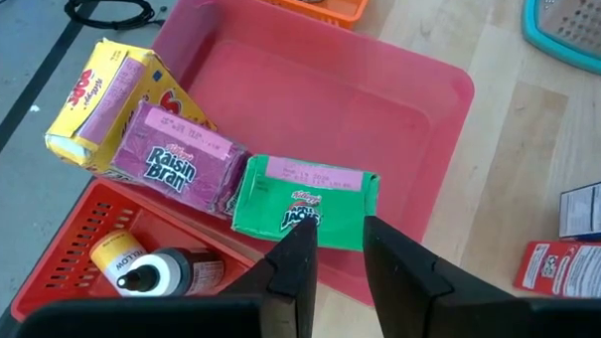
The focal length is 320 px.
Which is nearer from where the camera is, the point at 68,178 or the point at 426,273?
the point at 426,273

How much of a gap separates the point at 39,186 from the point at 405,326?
1497 mm

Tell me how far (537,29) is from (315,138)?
239 mm

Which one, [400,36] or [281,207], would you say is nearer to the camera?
[281,207]

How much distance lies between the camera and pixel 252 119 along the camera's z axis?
31.3 cm

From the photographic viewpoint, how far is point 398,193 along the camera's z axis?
286 mm

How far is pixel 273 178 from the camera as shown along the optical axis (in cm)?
17.6

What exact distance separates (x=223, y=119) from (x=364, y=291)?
7.99 inches

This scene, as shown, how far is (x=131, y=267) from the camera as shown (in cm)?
19.1

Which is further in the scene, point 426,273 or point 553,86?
point 553,86

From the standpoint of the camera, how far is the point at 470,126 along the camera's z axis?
0.969 feet

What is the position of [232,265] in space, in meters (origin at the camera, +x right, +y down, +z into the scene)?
(-0.058, 0.084, 0.278)

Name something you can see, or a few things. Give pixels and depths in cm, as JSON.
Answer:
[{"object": "yellow box", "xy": [97, 101], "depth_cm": 18.2}, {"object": "purple Raisin Bran box", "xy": [181, 160], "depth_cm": 18.0}, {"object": "red basket", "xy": [76, 250], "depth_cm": 25.7}]

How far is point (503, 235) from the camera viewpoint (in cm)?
27.0

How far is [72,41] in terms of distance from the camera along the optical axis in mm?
1335

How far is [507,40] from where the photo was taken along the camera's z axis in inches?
12.30

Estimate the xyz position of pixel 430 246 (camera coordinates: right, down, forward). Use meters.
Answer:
(0.112, 0.066, 0.273)

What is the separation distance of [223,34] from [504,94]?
28.1 cm
